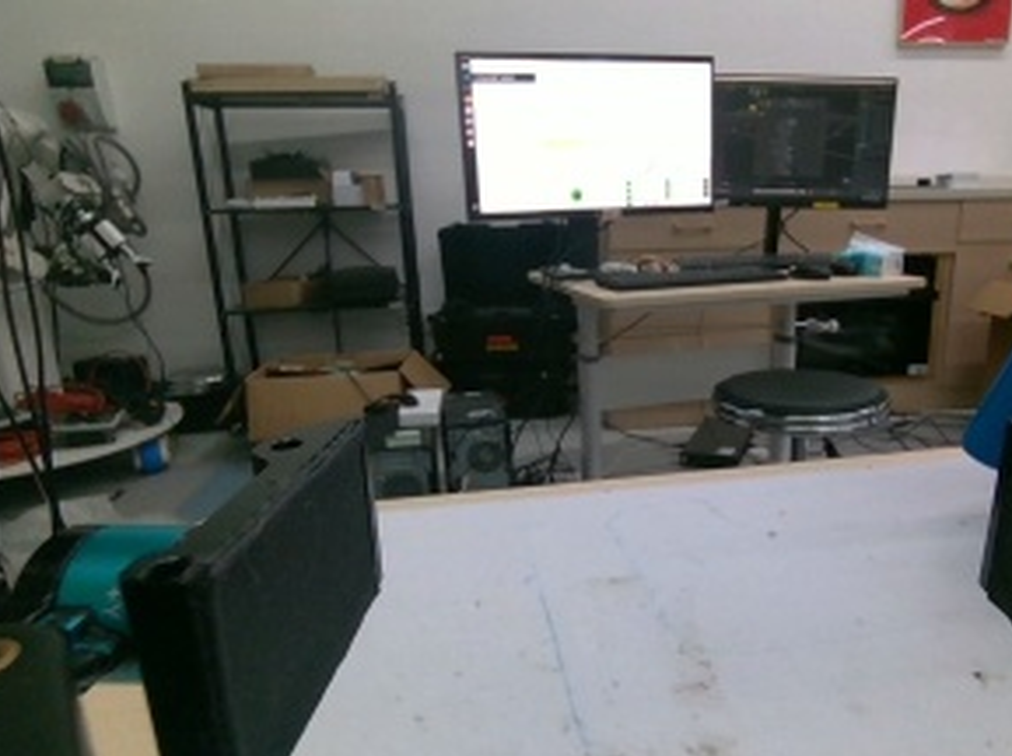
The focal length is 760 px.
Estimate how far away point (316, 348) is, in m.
3.21
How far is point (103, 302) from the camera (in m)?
2.99
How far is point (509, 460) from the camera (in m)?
1.80
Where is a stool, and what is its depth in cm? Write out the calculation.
Location: (793, 404)
Edges: (716, 414), (887, 414)
Size in pixels = 887 - 716 = 171 px
Physical size: about 29.4 cm
Depth = focal length * physical size / size in pixels = 760 * 29.4 / 171 = 130.7 cm
